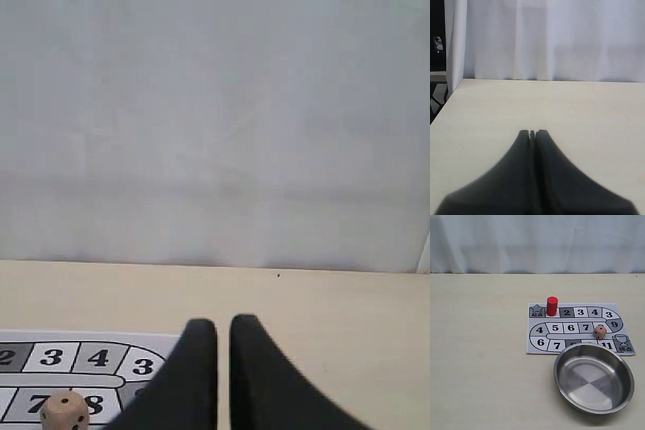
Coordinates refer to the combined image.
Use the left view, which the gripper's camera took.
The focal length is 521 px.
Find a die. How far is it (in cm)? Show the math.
Position in the image: (62, 417)
Endpoints: (41, 416), (89, 416)
Size in the image = 89 − 41 = 48 px
Actual size ≈ 3.7 cm
Depth = focal length × actual size ÷ size in the image = 521 × 3.7 ÷ 48 = 40.2 cm
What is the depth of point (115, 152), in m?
0.671
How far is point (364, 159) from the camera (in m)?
0.683
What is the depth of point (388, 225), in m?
0.720
